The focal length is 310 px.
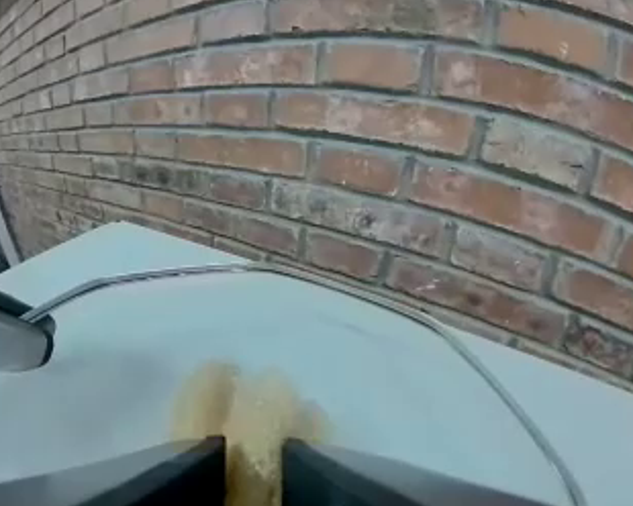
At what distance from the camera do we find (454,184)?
34.4 centimetres

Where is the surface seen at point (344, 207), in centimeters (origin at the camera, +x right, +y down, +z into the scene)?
(3.6, -6.0, 40.7)

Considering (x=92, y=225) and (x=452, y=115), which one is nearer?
(x=452, y=115)

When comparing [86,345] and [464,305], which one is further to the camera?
[464,305]

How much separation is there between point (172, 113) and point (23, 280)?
34.7cm

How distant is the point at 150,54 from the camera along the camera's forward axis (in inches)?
16.79

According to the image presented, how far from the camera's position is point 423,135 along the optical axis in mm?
337

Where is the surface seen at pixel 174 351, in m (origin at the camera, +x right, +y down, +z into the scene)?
(-0.112, 0.079, 0.220)

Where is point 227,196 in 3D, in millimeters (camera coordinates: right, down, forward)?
(-139, -92, 477)

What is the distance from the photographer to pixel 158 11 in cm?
39.0

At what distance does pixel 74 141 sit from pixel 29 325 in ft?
2.398

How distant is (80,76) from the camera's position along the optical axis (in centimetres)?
50.9

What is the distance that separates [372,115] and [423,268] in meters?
0.194

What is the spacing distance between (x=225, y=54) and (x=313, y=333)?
38.9cm

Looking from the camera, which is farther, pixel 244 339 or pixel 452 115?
pixel 452 115

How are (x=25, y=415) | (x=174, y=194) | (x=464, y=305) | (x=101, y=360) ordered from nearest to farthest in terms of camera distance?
(x=25, y=415) → (x=101, y=360) → (x=464, y=305) → (x=174, y=194)

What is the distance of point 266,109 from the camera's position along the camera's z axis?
39.6 centimetres

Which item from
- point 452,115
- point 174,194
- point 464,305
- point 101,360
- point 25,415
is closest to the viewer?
point 25,415

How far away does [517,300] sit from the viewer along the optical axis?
35.6cm

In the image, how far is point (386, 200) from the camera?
1.253 feet

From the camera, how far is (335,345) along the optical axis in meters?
0.247

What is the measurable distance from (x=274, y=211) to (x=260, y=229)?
0.140 ft

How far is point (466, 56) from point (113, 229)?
0.496 meters
